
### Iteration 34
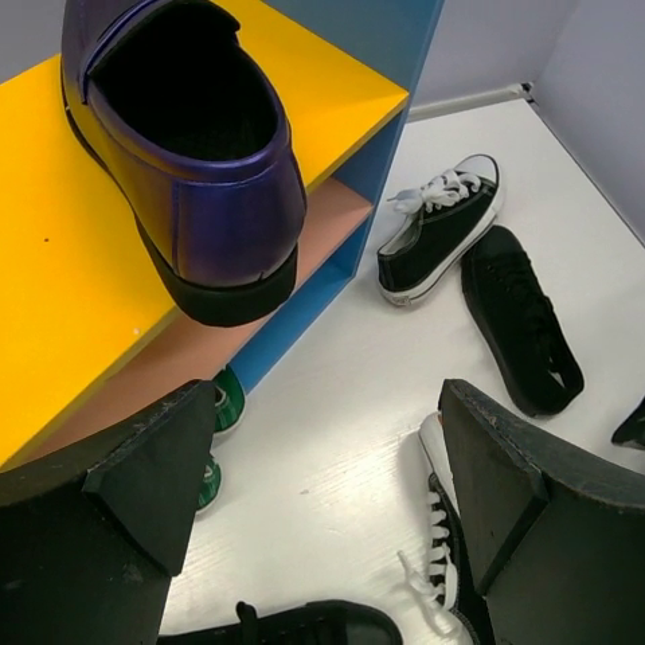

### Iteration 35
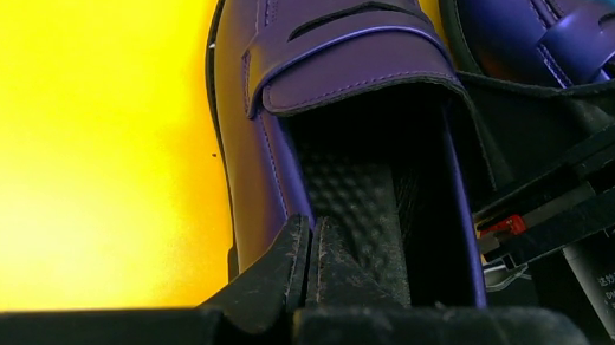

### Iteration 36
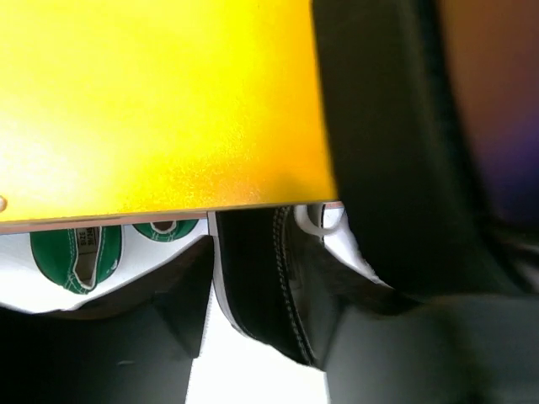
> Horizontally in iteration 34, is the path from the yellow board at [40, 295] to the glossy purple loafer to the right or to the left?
Right.
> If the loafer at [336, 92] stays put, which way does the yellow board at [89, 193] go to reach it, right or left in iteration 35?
Right.
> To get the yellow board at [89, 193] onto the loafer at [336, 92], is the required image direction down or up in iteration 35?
Up.
